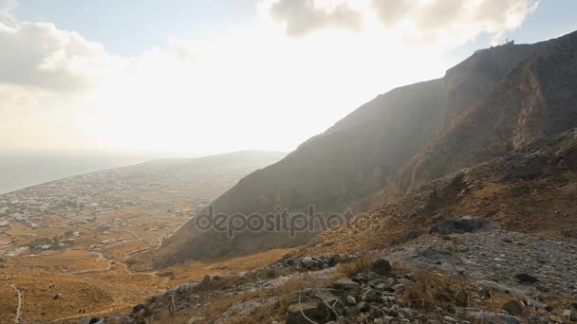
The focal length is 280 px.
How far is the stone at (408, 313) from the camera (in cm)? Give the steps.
Edges: (397, 311), (417, 313)
Real size: about 34.0 cm
Size in the image = sqrt((417 - 397)^2 + (313 - 311)^2) = 20 px
Distance from the camera = focal length * real size / size in the image = 280 * 34.0 / 20 = 476.0 cm
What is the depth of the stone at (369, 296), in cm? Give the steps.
Edges: (361, 295), (380, 295)
Real size: about 37.2 cm
Size in the image = 380 - 361 = 19 px
Distance from the camera = focal length * real size / size in the image = 280 * 37.2 / 19 = 548.2 cm
